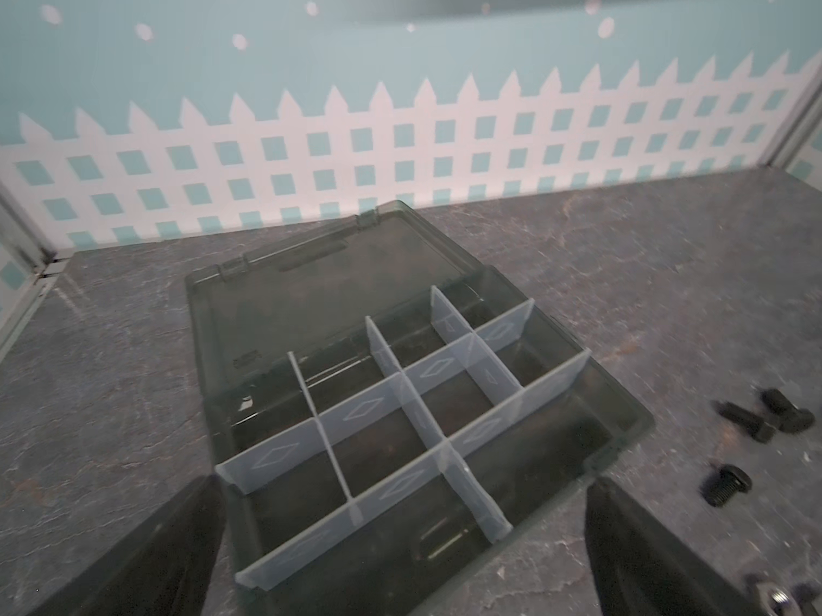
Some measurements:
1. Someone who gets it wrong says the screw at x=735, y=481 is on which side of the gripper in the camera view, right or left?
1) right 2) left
2) left
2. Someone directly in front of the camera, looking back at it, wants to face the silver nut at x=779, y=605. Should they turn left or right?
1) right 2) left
2) left
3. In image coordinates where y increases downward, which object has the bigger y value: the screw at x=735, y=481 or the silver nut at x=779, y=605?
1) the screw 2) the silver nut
2) the silver nut
